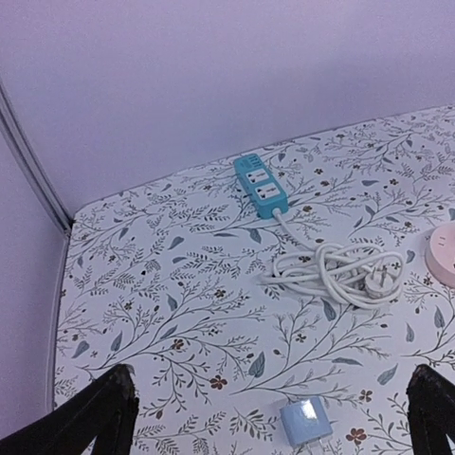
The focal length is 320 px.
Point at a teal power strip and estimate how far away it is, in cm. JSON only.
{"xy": [265, 191], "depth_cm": 52.7}
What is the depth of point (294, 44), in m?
0.562
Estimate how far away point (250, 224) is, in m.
0.519
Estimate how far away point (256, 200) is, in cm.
51.3
